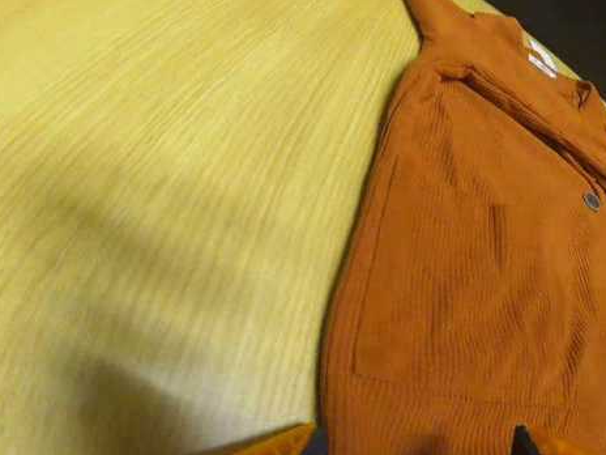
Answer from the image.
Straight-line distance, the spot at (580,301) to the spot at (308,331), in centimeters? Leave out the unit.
20.1

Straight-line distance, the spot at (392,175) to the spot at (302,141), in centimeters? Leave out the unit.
5.3

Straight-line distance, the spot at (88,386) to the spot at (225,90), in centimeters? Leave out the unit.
16.8

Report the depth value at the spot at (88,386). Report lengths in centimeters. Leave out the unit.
12.0

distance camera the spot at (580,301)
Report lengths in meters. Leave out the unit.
0.237

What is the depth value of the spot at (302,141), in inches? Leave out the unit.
8.6

